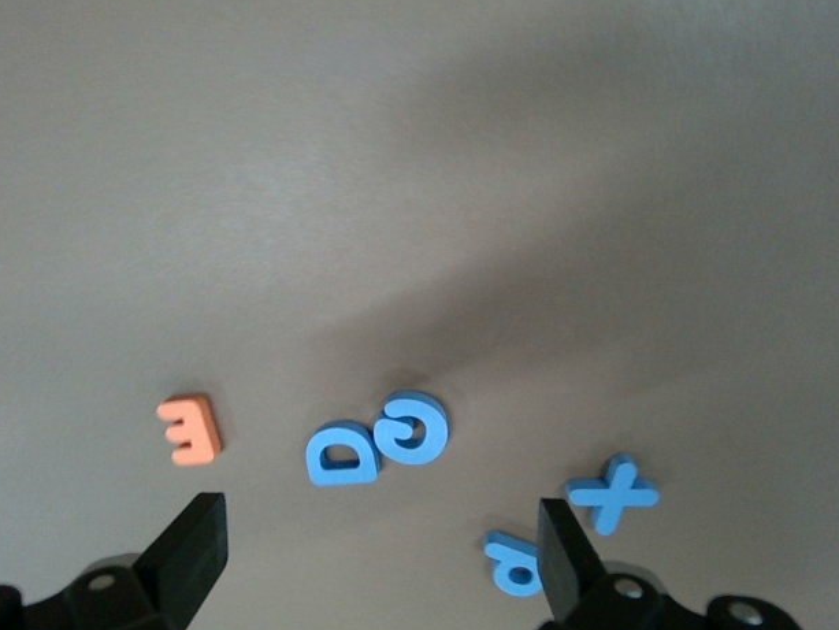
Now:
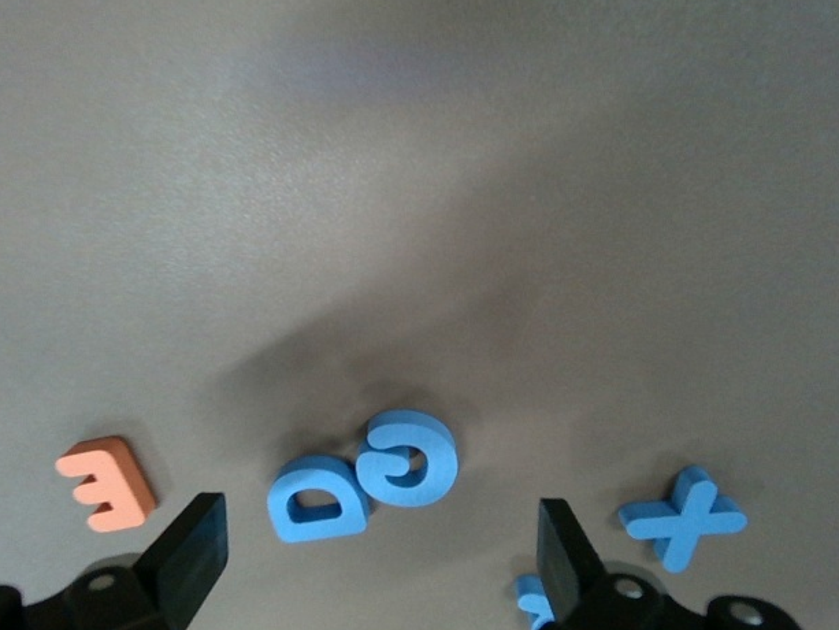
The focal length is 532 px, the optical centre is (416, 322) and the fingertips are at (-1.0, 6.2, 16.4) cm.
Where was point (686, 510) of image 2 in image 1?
[613, 485]
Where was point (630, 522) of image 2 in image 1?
[572, 491]
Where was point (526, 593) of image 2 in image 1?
[491, 543]
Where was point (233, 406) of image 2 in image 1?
[288, 377]
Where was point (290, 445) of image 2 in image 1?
[327, 410]
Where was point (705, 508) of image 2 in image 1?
[628, 485]
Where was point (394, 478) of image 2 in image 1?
[401, 440]
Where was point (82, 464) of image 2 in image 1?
[175, 411]
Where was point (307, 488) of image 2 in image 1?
[336, 443]
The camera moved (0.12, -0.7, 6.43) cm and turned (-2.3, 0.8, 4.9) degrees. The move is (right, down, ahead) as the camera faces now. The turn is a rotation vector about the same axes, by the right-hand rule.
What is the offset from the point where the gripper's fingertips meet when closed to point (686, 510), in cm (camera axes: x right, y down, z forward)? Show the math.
Match in image 1: (613, 485)
Lens distortion: small
With the camera's turn undone = (613, 485) rotated by (2.3, -0.8, -4.9) degrees = (615, 444)
Disparity in x = 615 - 686 = -71 px
Pixels from centre = 615 - 416 = 199 px
Depth = (focal length * move right - pixels from centre * move ahead) / disparity = (532 * 0.12 - 199 * 6.43) / (-71) = (63.84 - 1279.57) / (-71) = -1215.73 / (-71) = 17.1 cm
Right of the camera = (x - centre x) * depth / focal length = (686 - 416) * 17.1 / 532 = 8.7 cm
Down from the camera = (y - centre y) * depth / focal length = (510 - 322) * 17.1 / 532 = 6.0 cm
Offset = (right, down, depth) - fingertips = (8.7, 6.0, 17.1) - (-1.0, 6.2, 16.4) = (9.7, -0.2, 0.7) cm
Would closing now pinch that exact spot? no
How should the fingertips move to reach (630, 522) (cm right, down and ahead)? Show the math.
Match in image 1: (572, 491)
Lens distortion: small
With the camera's turn undone = (572, 491) rotated by (2.3, -0.8, -4.9) degrees = (575, 454)
Disparity in y = 454 - 522 = -68 px
Pixels from centre = 454 - 322 = 132 px
Depth = (focal length * move down - pixels from centre * move ahead) / disparity = (532 * (-0.7) - 132 * 6.43) / (-68) = (-372.4 - 848.76) / (-68) = -1221.16 / (-68) = 18.0 cm
Right of the camera = (x - centre x) * depth / focal length = (630 - 416) * 18.0 / 532 = 7.2 cm
Down from the camera = (y - centre y) * depth / focal length = (522 - 322) * 18.0 / 532 = 6.8 cm
Offset = (right, down, depth) - fingertips = (7.2, 6.8, 18.0) - (-1.0, 6.2, 16.4) = (8.2, 0.6, 1.6) cm
Would closing now pinch that exact spot? no
